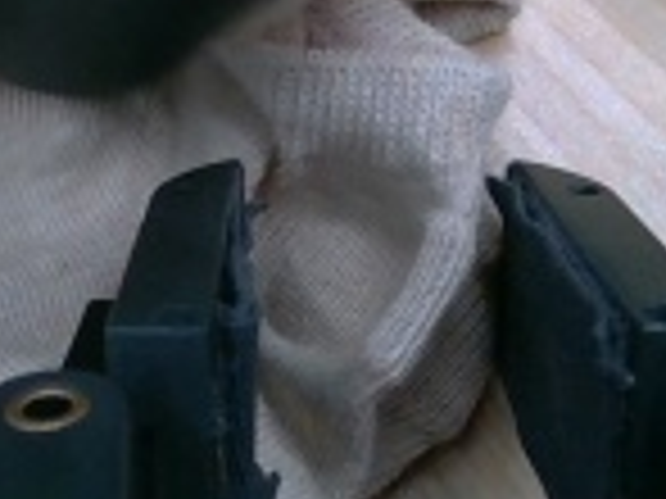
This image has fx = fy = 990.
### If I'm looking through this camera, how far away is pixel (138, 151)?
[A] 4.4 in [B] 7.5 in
A

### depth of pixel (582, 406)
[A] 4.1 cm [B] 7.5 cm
B

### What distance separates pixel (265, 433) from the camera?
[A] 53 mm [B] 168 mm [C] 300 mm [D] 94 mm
D

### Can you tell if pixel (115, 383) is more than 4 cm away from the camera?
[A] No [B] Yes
B

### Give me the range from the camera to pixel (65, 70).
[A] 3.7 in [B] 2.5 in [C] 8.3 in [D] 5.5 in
B

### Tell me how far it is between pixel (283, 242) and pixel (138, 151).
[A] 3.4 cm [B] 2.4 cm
B

